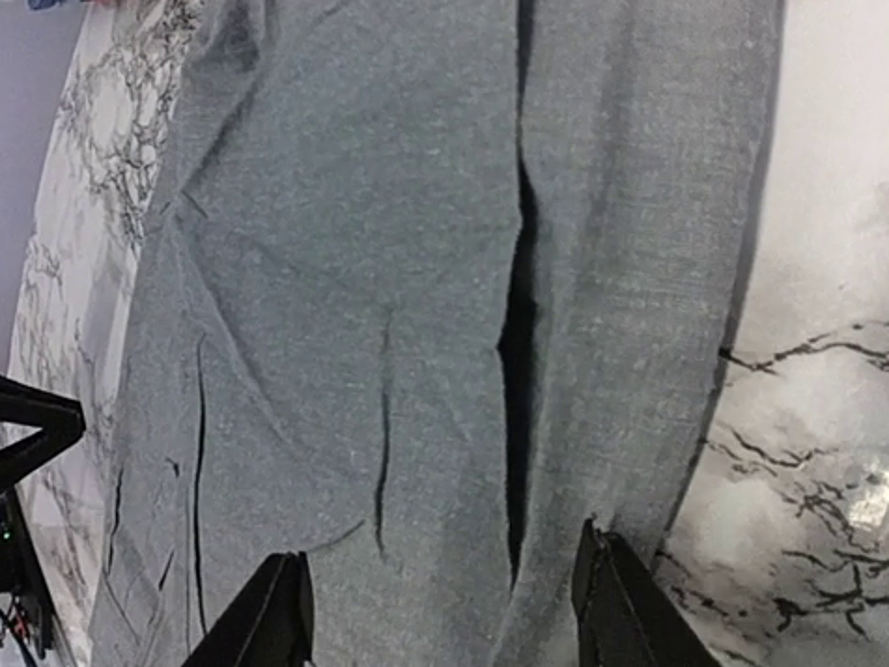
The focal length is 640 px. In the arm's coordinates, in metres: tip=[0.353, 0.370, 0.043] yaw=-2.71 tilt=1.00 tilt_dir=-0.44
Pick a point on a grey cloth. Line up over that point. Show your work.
Grey cloth: at (465, 8)
Where the gripper would land: (532, 552)
Gap right in the picture ≈ -0.009 m
Gap up in the picture ≈ 0.121 m
Picture right, in the arm's axes = (cos(yaw), sin(yaw)) = (cos(-2.71), sin(-2.71)) = (-0.908, -0.418)
Picture up, in the arm's axes = (-sin(yaw), cos(yaw)) = (0.418, -0.908)
Move = gap right * picture right + gap up * picture up = -0.009 * (-0.908, -0.418) + 0.121 * (0.418, -0.908) = (0.059, -0.106) m
Target = tip + move = (0.353, 0.370) + (0.059, -0.106) = (0.412, 0.264) m
Length of the move = sqrt(0.059^2 + (-0.106)^2) = 0.121 m
Already lined up (within 0.02 m)? 0.121 >= 0.02, so no
